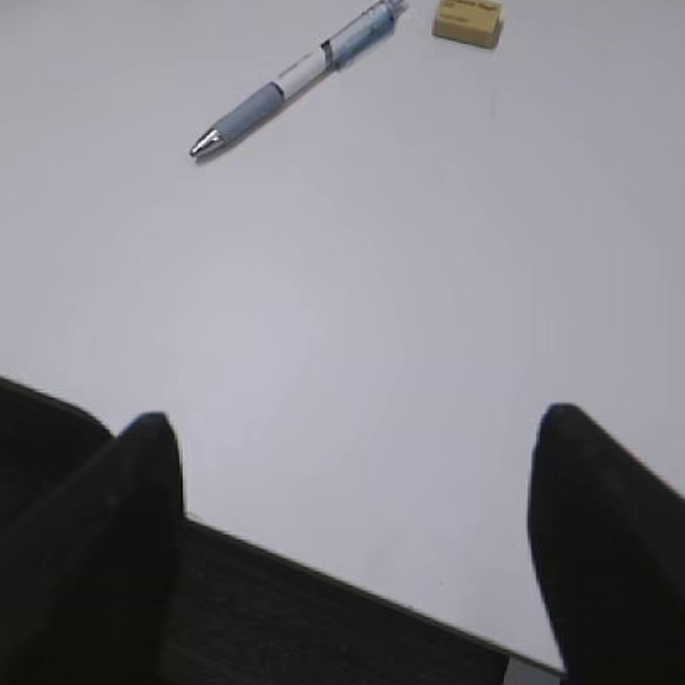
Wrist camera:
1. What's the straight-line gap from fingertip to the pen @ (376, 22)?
13.7 in
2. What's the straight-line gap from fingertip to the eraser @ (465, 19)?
13.8 in
